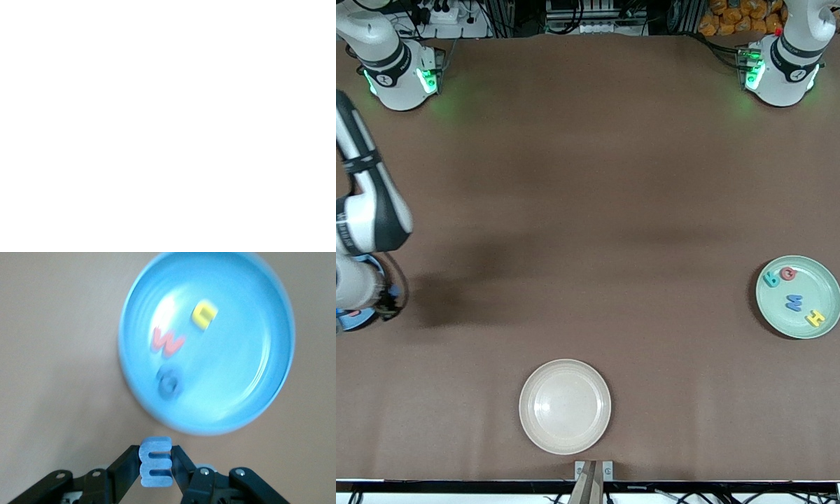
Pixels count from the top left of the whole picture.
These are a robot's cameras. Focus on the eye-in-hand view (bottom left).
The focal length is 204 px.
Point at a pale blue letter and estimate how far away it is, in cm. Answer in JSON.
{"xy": [156, 462], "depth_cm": 14.3}
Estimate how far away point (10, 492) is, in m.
0.196
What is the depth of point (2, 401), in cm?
18.9
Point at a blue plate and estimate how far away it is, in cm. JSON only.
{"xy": [210, 341], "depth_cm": 23.0}
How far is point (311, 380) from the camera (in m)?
0.275
